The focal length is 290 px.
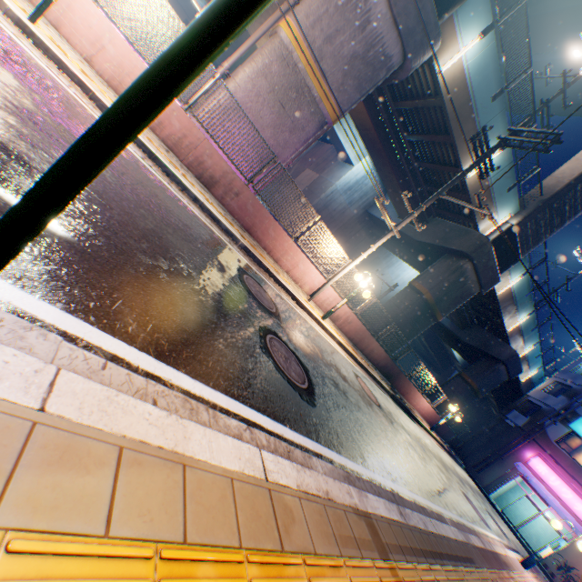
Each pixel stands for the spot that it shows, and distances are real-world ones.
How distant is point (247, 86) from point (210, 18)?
34.7 feet

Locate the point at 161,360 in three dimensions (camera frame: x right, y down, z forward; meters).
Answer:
(-0.97, 0.52, 2.19)

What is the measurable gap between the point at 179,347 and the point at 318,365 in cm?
433

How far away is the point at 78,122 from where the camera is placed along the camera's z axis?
424 cm

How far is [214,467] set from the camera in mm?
1600

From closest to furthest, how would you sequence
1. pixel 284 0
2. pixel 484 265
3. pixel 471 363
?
pixel 284 0 < pixel 484 265 < pixel 471 363

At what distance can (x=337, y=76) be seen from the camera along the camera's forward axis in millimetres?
9617

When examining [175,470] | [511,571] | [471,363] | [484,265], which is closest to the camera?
[175,470]

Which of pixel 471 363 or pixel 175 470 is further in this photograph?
pixel 471 363

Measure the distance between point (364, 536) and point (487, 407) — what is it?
6070 cm

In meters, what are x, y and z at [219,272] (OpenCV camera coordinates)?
(-1.22, -0.32, 4.96)

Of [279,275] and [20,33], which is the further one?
[279,275]

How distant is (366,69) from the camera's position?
977cm

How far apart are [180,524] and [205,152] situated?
8734 millimetres

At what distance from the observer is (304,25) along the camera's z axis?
866 centimetres

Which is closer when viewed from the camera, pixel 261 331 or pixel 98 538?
pixel 98 538

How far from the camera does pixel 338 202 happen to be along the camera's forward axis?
22562 millimetres

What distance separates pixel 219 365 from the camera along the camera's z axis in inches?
112

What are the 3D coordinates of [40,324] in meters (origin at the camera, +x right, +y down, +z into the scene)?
(-1.36, 0.18, 1.57)

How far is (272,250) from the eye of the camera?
1046 cm

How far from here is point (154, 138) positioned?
736 centimetres

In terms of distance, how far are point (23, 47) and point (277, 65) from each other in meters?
6.71

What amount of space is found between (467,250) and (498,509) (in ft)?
68.8
